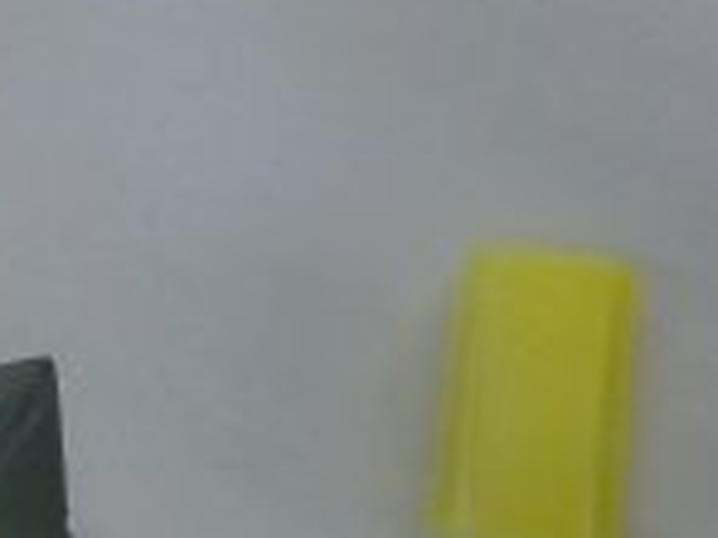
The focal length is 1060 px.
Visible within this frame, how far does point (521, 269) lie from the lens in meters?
0.138

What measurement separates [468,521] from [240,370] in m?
0.040

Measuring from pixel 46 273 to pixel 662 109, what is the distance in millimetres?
94

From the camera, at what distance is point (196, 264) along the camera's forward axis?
153 mm

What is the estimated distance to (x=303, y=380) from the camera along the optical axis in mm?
146

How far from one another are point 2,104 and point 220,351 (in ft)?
0.178

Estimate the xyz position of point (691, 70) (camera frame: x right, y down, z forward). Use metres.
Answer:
(0.050, -0.030, 0.163)

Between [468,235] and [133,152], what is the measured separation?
52 millimetres

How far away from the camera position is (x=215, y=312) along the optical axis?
150 millimetres

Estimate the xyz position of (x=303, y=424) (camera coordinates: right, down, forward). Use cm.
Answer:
(-0.8, 2.2, 14.4)

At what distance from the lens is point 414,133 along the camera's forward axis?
6.31 inches

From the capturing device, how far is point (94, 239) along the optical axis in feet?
0.509

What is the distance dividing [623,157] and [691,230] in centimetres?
1.5

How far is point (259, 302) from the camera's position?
0.151 m

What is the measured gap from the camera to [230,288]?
0.152 meters

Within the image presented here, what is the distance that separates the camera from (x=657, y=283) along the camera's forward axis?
0.492ft

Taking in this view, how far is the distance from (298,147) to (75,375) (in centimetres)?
4.7

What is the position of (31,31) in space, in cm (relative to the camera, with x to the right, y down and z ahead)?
(-5.2, -3.7, 16.9)
